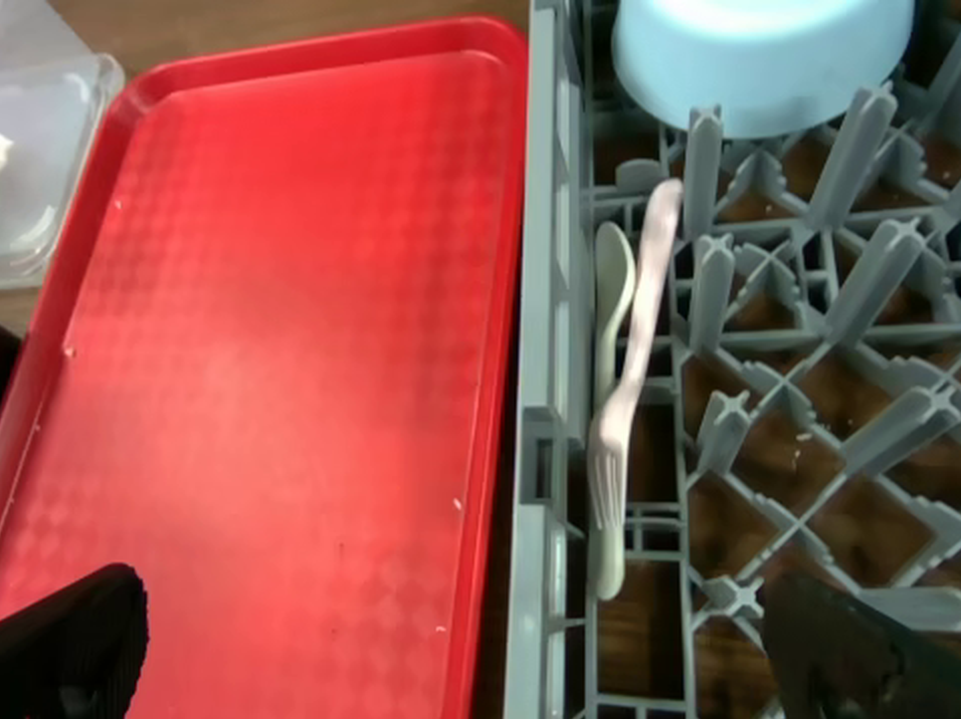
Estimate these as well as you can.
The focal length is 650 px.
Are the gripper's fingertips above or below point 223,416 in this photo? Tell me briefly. In the photo, the gripper's fingertips are below point 223,416.
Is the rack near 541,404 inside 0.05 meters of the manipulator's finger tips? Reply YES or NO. NO.
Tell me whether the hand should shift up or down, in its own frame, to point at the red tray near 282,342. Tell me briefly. It's down in the gripper's frame.
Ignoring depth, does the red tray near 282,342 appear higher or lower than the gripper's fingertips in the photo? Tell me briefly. In the photo, the red tray near 282,342 appears higher than the gripper's fingertips.
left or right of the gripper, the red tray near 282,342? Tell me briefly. Left.
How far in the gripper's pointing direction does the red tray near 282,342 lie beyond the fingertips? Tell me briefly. Still 0.253 meters.
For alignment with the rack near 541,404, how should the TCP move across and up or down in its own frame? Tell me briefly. Shift 0.026 meters right and 0.023 meters down.
